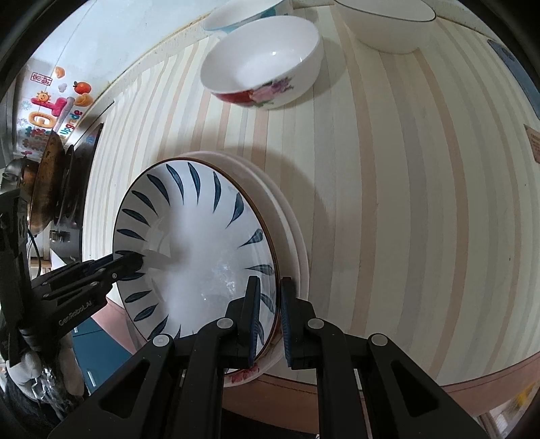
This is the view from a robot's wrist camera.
Input: Depth reading at point (x=420, y=143)?
Output: ~12.7 centimeters
Input: Would point (x=117, y=217) be more than 40 centimeters from the camera in this shot?
Output: Nope
Input: Pick the nearer of point (x=286, y=268) and point (x=345, y=310).
Output: Point (x=286, y=268)
